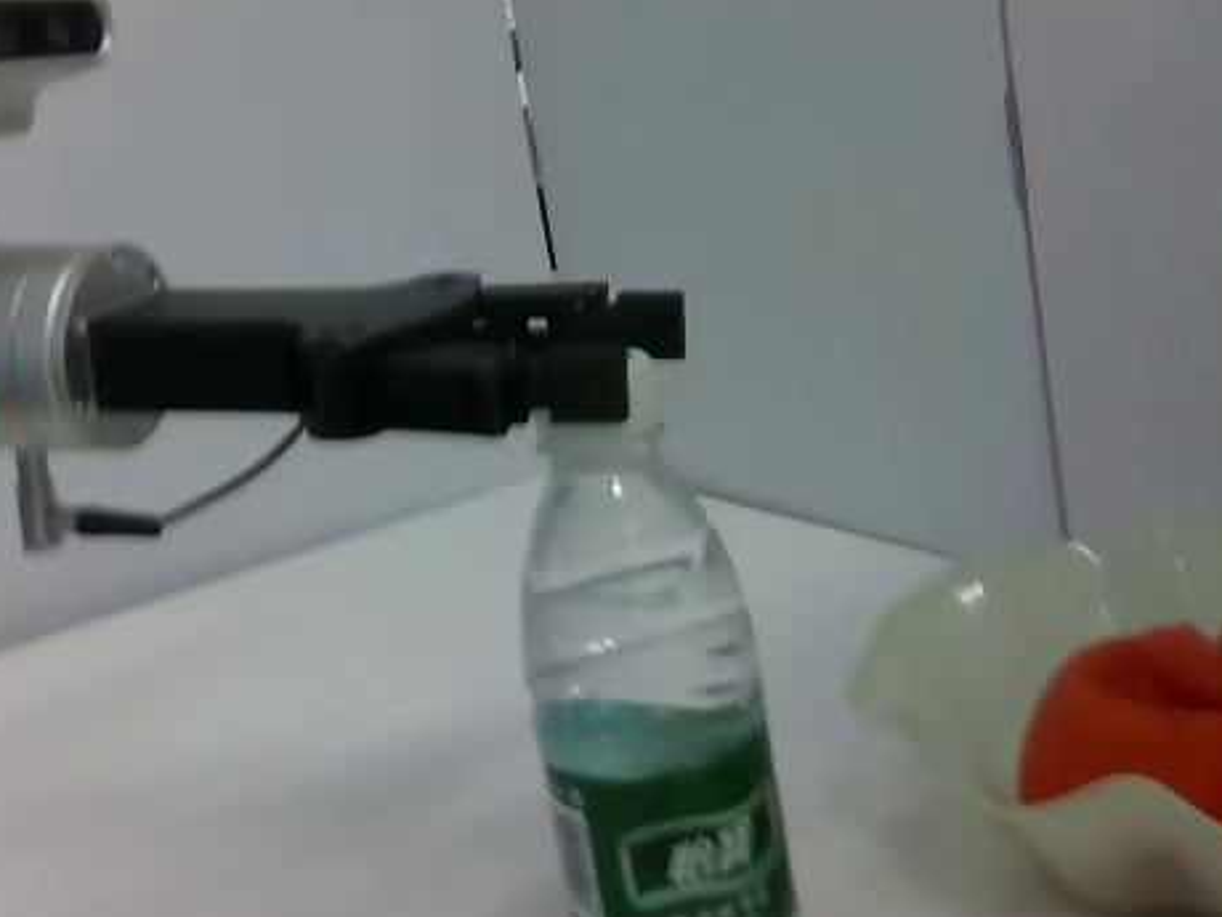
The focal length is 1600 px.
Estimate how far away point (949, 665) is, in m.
0.53
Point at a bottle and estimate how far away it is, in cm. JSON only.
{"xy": [636, 623], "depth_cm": 39.1}
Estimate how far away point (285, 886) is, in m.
0.54
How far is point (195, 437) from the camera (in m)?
0.89
